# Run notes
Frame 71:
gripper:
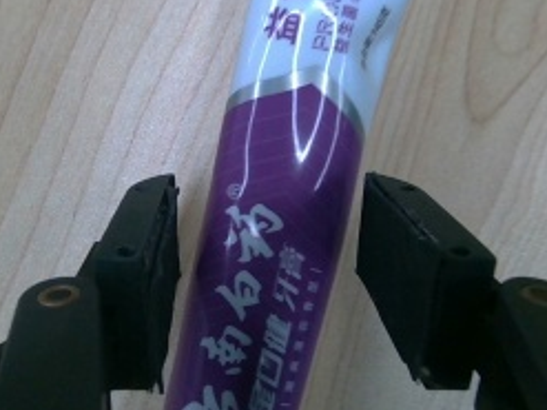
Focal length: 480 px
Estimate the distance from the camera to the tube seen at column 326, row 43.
Estimated at 10.6 cm.
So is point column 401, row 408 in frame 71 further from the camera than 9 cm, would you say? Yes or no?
yes
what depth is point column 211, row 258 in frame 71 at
8.9 cm or so.
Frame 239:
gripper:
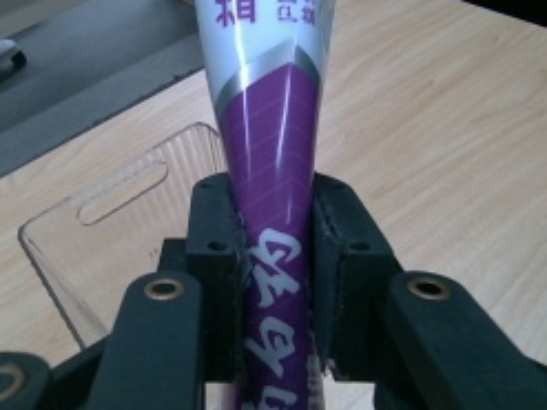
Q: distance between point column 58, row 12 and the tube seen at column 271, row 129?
That's roughly 144.4 cm.
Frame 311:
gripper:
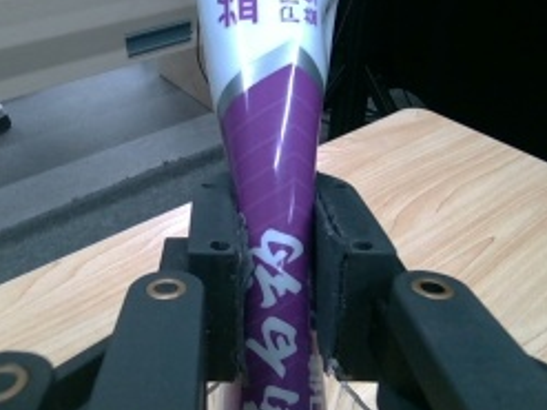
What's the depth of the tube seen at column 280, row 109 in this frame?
Estimated at 9.2 cm.
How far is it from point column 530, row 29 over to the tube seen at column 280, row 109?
Approximately 114.8 cm.
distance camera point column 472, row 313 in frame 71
The depth is 7.5 cm.
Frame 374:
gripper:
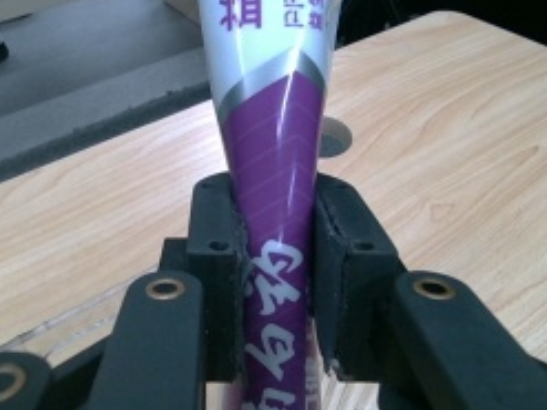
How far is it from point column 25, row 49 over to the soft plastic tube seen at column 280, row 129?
Close to 191.2 cm.
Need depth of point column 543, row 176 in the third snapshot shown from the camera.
47.9 cm or so.
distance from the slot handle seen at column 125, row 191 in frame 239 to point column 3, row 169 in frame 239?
roughly 134.6 cm
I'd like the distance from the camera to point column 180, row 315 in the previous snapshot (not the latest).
Close to 6.4 cm.
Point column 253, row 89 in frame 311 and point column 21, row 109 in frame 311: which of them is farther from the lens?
That would be point column 21, row 109 in frame 311.
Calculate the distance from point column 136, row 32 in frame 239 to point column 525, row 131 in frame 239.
That's roughly 175.1 cm.
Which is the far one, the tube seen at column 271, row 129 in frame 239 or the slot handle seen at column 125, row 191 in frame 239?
The slot handle lies farther out.
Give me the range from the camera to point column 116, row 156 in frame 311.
Its depth is about 159.4 cm.
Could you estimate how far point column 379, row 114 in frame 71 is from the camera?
I'd say 13.0 cm.
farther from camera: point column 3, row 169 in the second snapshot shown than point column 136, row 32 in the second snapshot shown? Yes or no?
no
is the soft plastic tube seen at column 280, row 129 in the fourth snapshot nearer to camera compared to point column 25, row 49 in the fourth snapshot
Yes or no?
yes
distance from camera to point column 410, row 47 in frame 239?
Looks like 49.1 cm.
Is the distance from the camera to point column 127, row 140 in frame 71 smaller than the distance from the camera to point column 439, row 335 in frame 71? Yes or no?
no
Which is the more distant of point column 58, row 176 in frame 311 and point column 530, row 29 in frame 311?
Point column 58, row 176 in frame 311, I'd say.
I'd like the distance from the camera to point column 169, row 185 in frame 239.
Around 25.9 cm.
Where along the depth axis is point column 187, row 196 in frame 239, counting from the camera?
Approximately 27.2 cm.
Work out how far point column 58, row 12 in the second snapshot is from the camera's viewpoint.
Maybe 128.4 cm.
